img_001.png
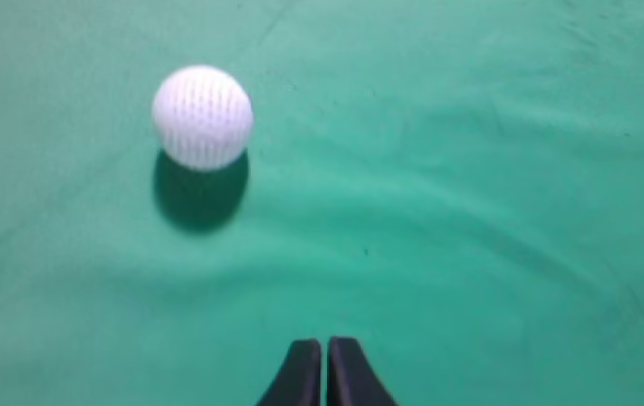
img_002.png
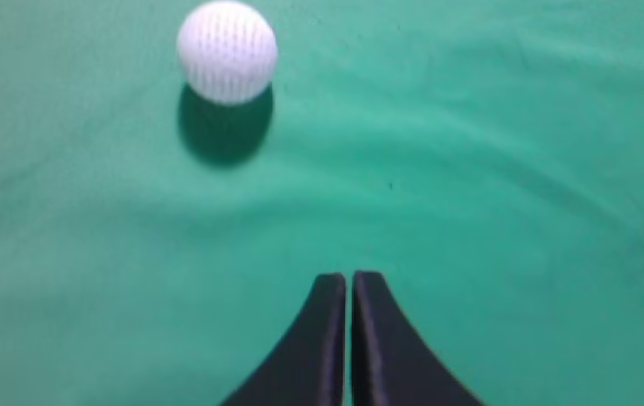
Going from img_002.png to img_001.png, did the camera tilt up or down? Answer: Up
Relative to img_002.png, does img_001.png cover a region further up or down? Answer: Up
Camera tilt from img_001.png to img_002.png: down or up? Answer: Down
